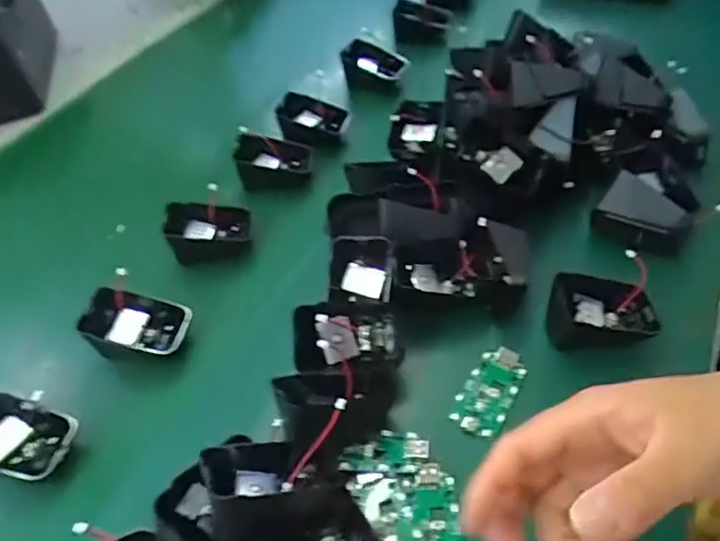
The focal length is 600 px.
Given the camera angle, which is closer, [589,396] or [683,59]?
[589,396]

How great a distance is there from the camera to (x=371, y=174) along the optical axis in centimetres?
48.6

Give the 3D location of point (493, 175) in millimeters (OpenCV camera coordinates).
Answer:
(104, -74, 465)

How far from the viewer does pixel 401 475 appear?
344 mm

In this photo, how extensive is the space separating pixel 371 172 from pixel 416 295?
0.134 m

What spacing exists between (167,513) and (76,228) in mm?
739

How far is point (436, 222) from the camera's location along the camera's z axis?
432mm

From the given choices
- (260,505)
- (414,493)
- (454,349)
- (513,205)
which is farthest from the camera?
(513,205)

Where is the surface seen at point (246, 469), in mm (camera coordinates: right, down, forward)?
(-61, 107, 322)

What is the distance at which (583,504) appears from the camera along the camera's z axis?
0.727 ft

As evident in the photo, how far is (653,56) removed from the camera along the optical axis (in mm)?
635

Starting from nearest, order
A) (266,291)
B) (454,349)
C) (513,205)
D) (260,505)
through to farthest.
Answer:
(260,505)
(454,349)
(513,205)
(266,291)

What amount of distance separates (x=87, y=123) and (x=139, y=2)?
0.202 metres

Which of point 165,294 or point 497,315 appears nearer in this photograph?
point 497,315

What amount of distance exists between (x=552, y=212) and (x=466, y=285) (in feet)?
0.327

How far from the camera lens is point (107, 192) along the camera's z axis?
3.101 ft

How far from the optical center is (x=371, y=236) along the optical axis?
16.75 inches

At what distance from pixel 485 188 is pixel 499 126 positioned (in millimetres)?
65

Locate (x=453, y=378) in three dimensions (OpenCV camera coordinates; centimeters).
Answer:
(6.4, 7.3, 40.7)

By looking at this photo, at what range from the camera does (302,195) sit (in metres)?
0.556

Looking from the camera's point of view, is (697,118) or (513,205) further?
(697,118)

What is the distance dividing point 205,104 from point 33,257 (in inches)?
13.93

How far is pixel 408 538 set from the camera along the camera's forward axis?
322mm
